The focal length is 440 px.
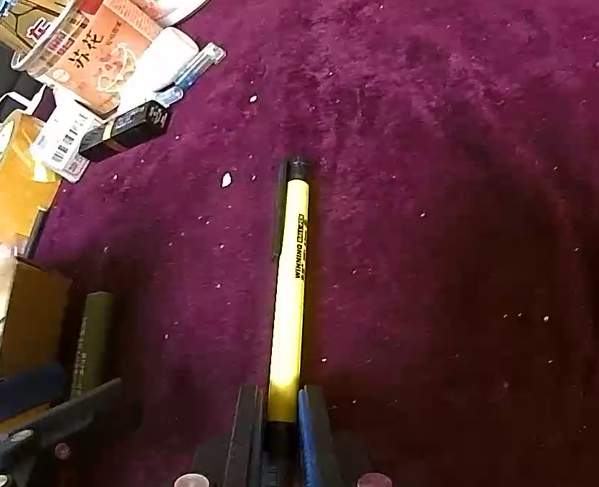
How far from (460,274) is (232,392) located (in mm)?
88

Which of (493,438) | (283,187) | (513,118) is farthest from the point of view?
(283,187)

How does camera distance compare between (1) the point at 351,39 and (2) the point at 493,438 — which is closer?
(2) the point at 493,438

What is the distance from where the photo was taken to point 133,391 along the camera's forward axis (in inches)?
6.95

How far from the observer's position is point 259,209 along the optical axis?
176 millimetres

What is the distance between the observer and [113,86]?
0.842 ft

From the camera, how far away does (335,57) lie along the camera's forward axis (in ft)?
0.612

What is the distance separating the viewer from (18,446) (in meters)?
0.092

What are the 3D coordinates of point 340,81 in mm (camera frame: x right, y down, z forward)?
(18, -69, 179)

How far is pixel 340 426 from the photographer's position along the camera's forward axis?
125mm

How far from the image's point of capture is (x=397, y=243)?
13.9 centimetres

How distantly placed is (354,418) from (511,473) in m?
0.050

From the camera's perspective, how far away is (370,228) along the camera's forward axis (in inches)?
5.76

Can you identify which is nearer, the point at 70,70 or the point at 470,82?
the point at 470,82

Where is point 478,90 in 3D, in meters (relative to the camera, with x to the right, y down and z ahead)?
(0.065, -0.056, 0.143)

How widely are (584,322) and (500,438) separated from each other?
0.039 m

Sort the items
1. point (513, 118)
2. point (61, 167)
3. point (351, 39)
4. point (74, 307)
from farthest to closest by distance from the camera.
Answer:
1. point (61, 167)
2. point (74, 307)
3. point (351, 39)
4. point (513, 118)

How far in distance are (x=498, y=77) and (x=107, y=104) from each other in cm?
23.7

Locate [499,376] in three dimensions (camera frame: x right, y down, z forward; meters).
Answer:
(0.055, 0.035, 0.108)

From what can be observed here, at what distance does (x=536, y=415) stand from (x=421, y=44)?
0.143 metres

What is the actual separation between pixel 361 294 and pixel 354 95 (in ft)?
0.275

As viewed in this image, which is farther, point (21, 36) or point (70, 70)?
point (70, 70)

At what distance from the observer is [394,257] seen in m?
0.138
